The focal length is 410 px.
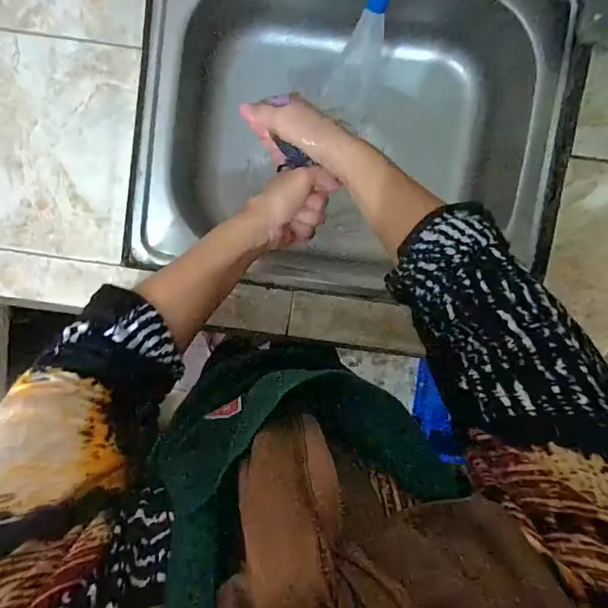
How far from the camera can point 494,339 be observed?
1.007ft

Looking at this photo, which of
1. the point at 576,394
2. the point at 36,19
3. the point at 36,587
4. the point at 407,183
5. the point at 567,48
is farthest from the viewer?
the point at 567,48

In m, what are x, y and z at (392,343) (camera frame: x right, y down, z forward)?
(0.103, 0.043, 0.509)

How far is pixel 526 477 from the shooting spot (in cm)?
24.4

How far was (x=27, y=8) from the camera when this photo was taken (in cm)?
40.5

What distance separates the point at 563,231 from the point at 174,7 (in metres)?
0.523

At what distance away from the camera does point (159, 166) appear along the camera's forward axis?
0.472 m

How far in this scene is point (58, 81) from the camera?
42.2 cm

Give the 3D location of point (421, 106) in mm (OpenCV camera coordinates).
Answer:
(173, -298, 602)

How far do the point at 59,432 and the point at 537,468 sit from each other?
0.285 m

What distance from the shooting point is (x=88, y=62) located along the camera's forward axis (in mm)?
420

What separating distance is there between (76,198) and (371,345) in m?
0.392

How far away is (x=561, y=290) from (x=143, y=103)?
536 mm

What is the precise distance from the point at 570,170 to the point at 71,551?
1.877 feet

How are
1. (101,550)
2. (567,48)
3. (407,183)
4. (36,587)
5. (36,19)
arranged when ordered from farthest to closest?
(567,48)
(36,19)
(407,183)
(101,550)
(36,587)

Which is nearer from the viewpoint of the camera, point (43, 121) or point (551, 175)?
point (43, 121)

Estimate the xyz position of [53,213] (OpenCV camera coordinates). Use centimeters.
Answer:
(-29.8, -10.9, 45.2)

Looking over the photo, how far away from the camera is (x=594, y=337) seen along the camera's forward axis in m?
0.511

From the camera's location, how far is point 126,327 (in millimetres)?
321

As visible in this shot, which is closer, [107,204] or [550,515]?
[550,515]

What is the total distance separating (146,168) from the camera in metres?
0.465

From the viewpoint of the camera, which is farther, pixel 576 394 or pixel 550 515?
pixel 576 394

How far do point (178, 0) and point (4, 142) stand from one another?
0.261 metres
